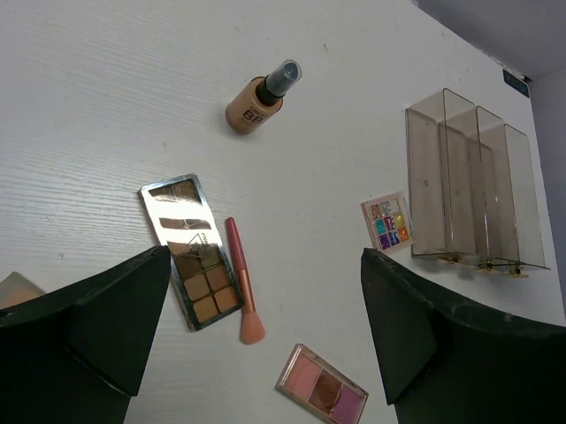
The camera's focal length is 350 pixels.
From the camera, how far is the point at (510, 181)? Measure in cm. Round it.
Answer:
58
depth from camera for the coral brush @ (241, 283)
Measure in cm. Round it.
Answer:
32
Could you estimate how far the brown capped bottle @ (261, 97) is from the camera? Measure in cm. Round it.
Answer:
31
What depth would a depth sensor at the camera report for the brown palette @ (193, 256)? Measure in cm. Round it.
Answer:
30
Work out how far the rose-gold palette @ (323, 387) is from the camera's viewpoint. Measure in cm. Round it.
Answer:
35
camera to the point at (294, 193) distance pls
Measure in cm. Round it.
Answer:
38
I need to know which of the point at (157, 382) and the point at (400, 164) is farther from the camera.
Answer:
point at (400, 164)
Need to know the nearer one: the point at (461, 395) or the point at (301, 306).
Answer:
point at (461, 395)
